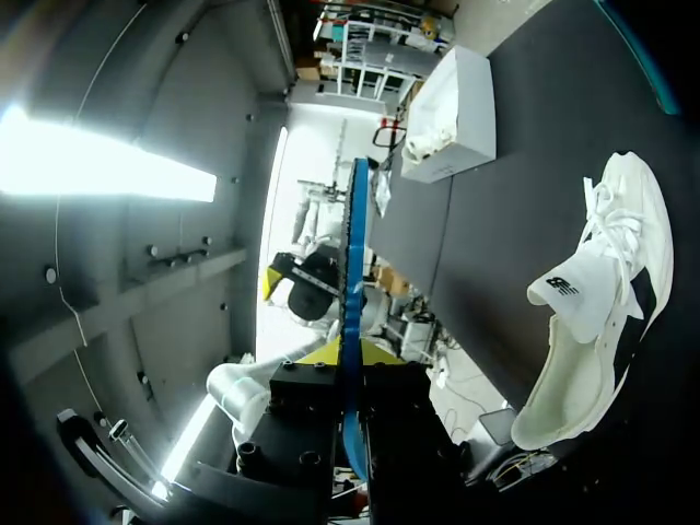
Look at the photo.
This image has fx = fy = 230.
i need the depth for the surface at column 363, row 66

292.8 cm

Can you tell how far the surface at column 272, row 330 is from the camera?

491.0 cm

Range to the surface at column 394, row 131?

479.1 cm

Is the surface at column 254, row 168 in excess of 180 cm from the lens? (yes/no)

Yes

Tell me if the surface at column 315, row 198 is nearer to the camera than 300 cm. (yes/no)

Yes

